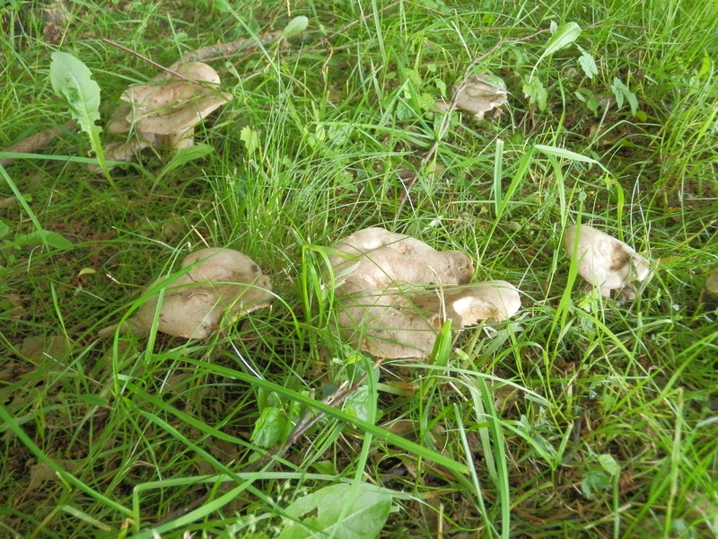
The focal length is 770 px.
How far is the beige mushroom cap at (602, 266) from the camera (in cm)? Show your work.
Edges: (565, 231), (644, 281)
Physical size: about 8.9 cm
Size in pixels = sqrt((644 - 565)^2 + (281 - 231)^2) = 93 px
Distance = focal length * physical size / size in pixels = 770 * 8.9 / 93 = 73.7 cm
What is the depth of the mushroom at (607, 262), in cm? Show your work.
Edges: (565, 230), (645, 281)
Physical size: about 9.0 cm
Size in pixels = sqrt((645 - 565)^2 + (281 - 230)^2) = 95 px
Distance = focal length * physical size / size in pixels = 770 * 9.0 / 95 = 72.9 cm
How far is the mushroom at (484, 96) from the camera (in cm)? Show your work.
Edges: (453, 96), (507, 96)
Physical size: about 7.1 cm
Size in pixels = 507 - 453 = 54 px
Distance = focal length * physical size / size in pixels = 770 * 7.1 / 54 = 101.2 cm
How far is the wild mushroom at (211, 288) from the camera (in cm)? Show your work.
Edges: (135, 329), (259, 266)
Physical size: about 12.7 cm
Size in pixels = sqrt((259 - 135)^2 + (329 - 266)^2) = 139 px
Distance = focal length * physical size / size in pixels = 770 * 12.7 / 139 = 70.4 cm
